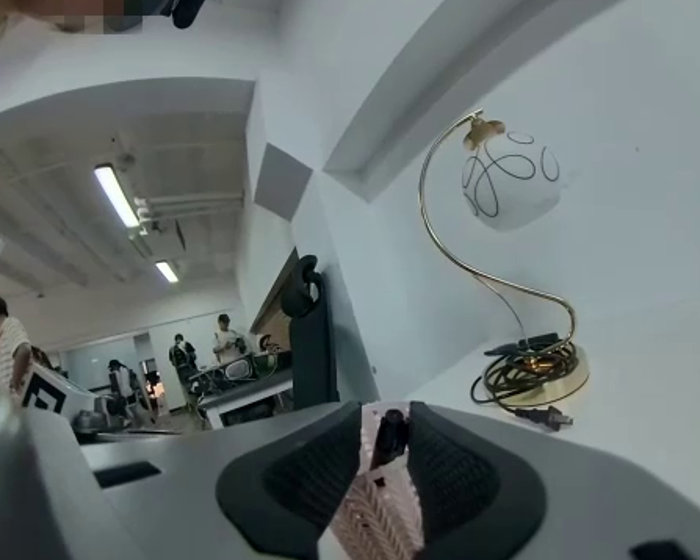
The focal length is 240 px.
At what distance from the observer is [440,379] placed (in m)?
0.416

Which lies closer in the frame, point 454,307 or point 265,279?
point 454,307

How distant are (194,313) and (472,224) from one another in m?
6.173

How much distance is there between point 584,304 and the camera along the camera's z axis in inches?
12.97

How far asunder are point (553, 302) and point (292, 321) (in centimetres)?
93.5

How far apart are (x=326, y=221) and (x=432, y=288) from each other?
0.425 metres

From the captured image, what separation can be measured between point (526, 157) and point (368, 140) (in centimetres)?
66.0

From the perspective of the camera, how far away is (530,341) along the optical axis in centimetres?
27.2

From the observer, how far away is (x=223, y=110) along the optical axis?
43.30 inches

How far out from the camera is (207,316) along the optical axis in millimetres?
5278

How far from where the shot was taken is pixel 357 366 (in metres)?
0.787

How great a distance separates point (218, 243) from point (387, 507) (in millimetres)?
5270

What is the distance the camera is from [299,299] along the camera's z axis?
2.610 ft

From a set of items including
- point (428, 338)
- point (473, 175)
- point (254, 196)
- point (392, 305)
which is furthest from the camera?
point (254, 196)

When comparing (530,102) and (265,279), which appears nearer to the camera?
(530,102)

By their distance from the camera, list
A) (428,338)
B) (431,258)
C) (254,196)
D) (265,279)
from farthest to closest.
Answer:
(265,279) → (254,196) → (428,338) → (431,258)

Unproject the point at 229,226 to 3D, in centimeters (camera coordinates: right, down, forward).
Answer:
(-219.8, -97.4, 413.4)

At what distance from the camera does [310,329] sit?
29.58 inches

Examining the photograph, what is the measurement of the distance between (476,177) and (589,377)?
11.56 inches

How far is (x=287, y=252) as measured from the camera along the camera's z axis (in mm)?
1567

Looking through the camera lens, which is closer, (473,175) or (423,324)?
(473,175)

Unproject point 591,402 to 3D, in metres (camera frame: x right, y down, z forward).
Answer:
(0.245, 0.129, 0.151)

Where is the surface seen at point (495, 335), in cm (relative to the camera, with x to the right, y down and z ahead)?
(37.0, 14.4, 52.4)
